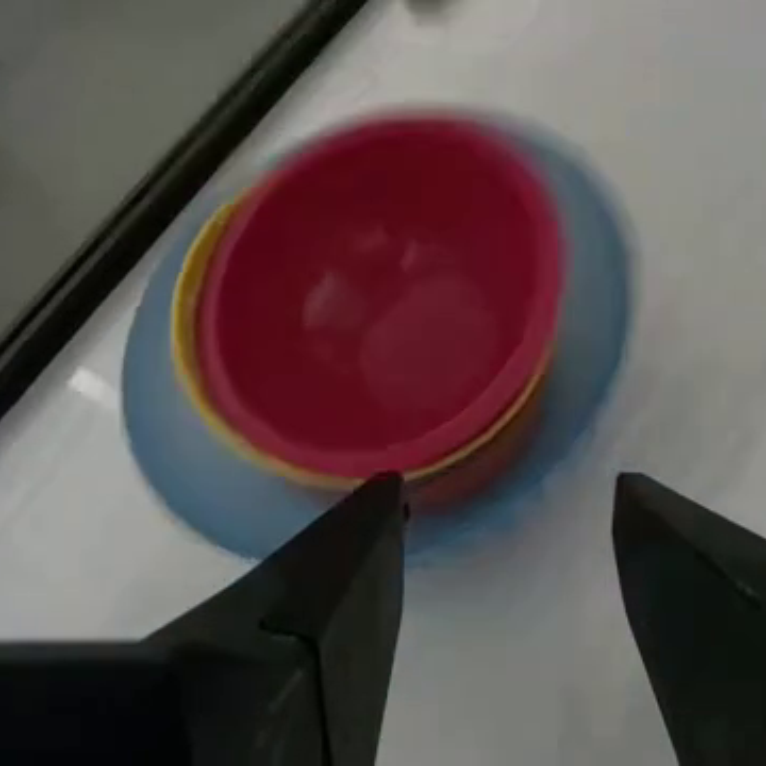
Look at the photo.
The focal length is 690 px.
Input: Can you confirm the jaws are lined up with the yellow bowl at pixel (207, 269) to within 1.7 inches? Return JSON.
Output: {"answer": false}
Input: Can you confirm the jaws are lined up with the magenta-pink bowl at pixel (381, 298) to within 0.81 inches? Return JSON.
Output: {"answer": false}
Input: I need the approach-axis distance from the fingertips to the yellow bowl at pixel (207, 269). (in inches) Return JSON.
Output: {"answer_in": 5.0}
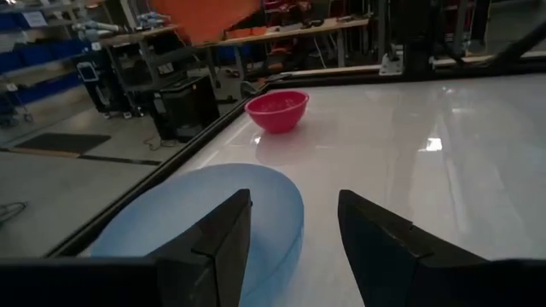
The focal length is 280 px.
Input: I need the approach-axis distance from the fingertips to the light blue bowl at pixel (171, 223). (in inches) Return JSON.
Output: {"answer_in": 5.6}
